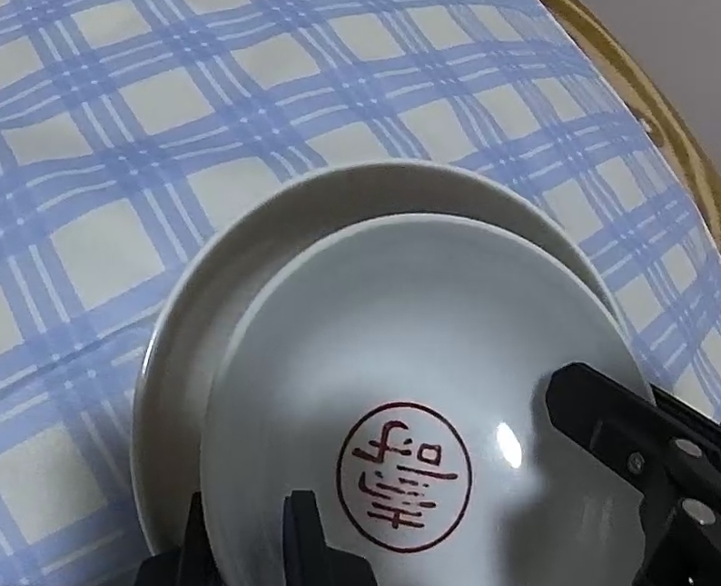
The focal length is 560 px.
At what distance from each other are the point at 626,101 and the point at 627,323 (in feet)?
0.647

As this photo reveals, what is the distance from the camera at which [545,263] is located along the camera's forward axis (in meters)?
0.136

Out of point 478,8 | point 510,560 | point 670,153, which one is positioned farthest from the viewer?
point 670,153

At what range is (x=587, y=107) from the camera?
0.306 metres

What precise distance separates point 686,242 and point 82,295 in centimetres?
31.3

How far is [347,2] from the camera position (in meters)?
0.260

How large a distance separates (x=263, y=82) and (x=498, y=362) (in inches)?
5.83

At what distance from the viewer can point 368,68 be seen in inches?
9.57

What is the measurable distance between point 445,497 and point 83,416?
10.8 cm

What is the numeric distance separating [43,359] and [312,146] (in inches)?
4.97

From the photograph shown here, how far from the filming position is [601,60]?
1.190 ft

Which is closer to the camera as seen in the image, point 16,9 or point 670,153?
point 16,9

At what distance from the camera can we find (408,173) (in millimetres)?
138

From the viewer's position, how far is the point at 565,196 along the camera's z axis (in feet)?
0.854

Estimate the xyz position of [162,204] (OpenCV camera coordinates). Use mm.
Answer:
(-64, -30, 177)

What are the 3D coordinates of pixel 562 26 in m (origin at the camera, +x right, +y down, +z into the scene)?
(0.153, -0.194, 0.358)

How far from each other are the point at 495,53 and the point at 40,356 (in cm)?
26.9

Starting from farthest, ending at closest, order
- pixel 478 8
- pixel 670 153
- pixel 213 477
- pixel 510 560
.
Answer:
1. pixel 670 153
2. pixel 478 8
3. pixel 510 560
4. pixel 213 477

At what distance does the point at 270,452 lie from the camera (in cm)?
12.6

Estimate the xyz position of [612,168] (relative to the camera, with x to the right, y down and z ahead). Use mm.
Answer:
(143, -72, 288)

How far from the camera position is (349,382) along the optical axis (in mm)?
143

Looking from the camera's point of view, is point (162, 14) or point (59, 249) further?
point (162, 14)

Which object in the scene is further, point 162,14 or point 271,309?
point 162,14
